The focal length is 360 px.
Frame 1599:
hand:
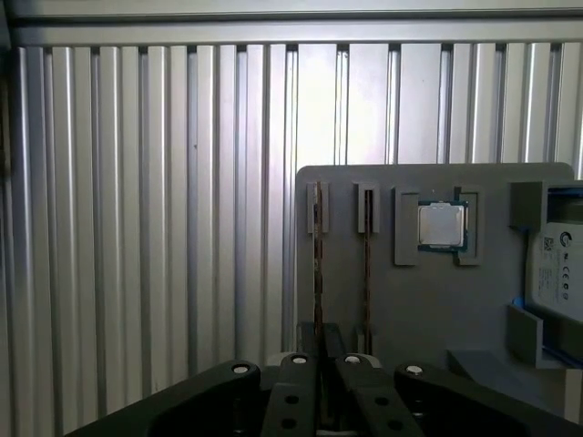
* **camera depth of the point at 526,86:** 10.5 inches
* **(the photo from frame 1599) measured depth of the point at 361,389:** 3.6 inches
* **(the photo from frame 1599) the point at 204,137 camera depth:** 11.2 inches
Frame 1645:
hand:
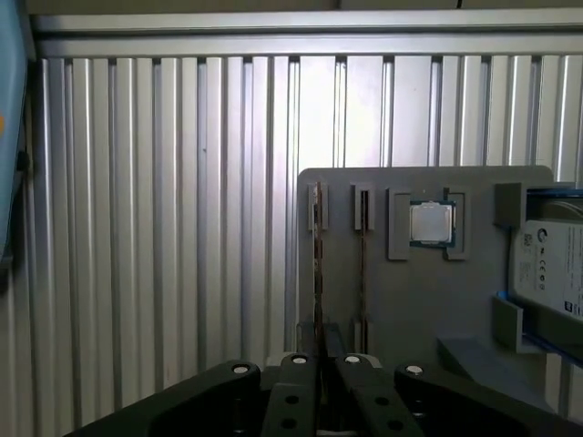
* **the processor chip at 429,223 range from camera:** 11.3 inches
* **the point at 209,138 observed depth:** 12.1 inches
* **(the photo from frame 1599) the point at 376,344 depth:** 10.9 inches
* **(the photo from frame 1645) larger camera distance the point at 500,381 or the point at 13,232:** the point at 13,232
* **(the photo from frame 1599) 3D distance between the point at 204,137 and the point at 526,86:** 9.8 inches
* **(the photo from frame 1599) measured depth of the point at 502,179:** 10.5 inches
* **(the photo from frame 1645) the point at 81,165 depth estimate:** 12.4 inches
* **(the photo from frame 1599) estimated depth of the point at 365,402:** 3.3 inches
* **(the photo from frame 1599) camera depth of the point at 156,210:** 11.4 inches
